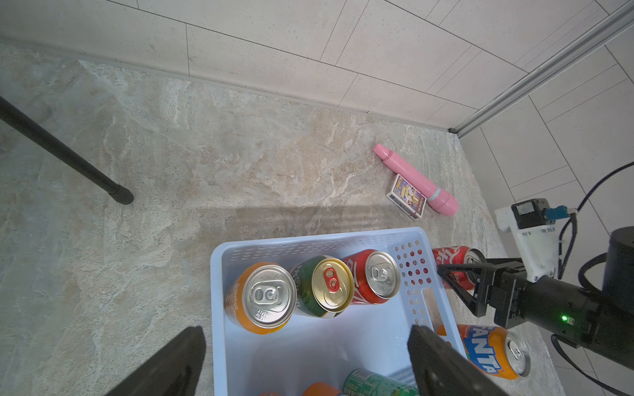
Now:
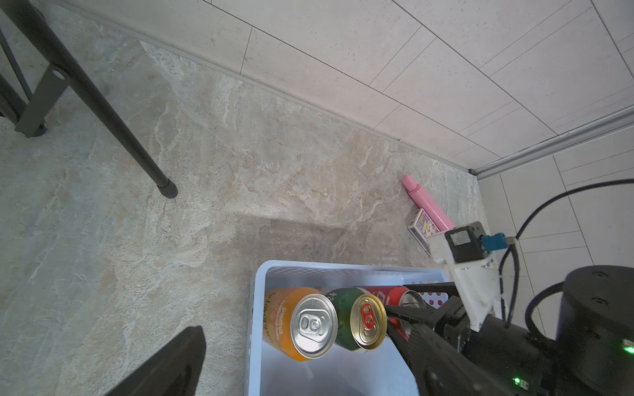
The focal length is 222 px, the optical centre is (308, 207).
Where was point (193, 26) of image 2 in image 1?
[128, 35]
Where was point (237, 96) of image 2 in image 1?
[186, 97]
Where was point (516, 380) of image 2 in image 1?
moved
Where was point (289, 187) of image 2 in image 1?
[252, 175]
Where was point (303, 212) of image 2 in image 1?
[270, 197]
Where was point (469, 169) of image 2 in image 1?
[448, 129]
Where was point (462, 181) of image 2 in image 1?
[441, 142]
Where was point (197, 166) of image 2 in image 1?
[151, 169]
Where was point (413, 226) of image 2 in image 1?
[391, 192]
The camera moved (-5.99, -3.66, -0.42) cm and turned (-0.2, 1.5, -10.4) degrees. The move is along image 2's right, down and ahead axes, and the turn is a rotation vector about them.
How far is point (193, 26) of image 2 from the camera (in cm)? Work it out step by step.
In image 1: (128, 35)
Lens distortion: small, but non-square pixels can throw off triangulation
Depth ≈ 33.4 cm
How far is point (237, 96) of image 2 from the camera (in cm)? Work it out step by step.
In image 1: (186, 97)
Lens distortion: small, but non-square pixels can throw off triangulation
Depth ≈ 36.9 cm
